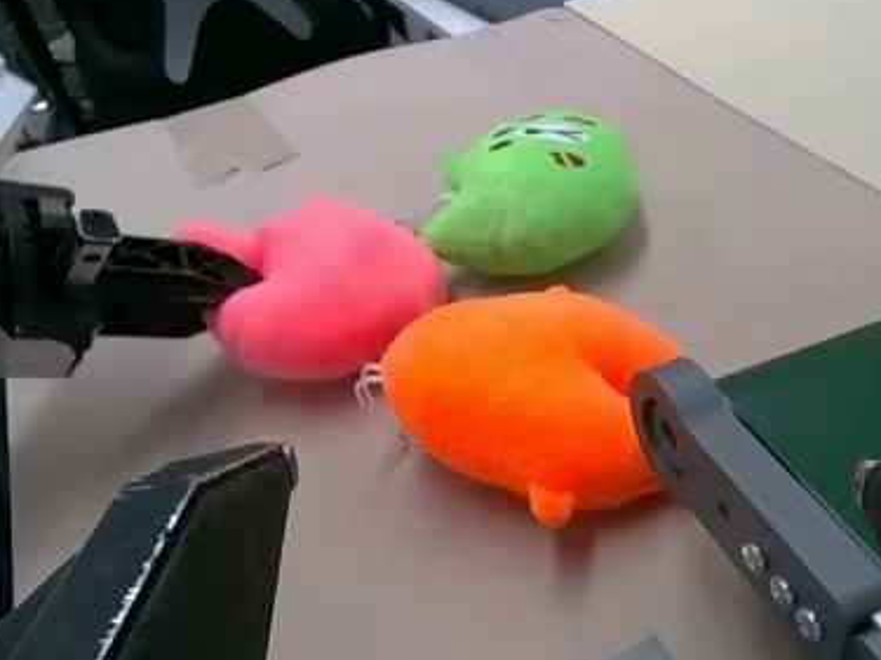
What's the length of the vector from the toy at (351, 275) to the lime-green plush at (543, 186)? 9.4 centimetres
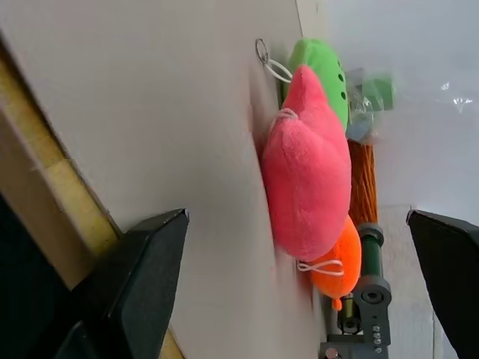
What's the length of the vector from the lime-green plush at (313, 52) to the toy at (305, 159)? 11.4 centimetres
